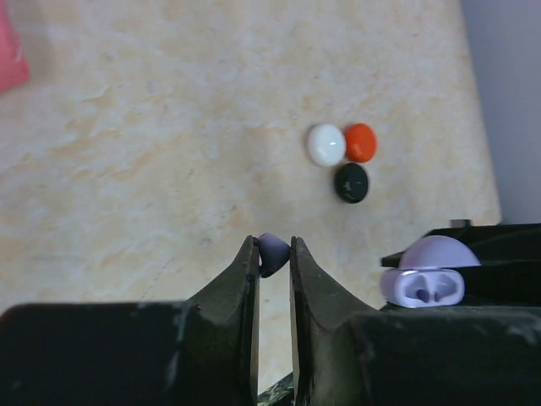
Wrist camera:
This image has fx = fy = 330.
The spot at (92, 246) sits 255 millimeters from the camera.
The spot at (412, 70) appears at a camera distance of 505 millimeters.
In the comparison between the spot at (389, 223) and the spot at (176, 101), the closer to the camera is the spot at (176, 101).
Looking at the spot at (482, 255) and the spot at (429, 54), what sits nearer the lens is the spot at (482, 255).
